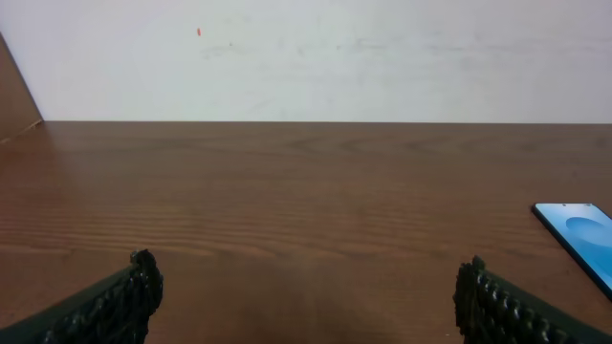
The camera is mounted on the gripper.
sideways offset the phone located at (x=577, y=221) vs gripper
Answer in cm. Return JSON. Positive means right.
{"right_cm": 30.8}
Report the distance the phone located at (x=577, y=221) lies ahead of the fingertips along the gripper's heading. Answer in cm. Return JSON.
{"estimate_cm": 22.2}
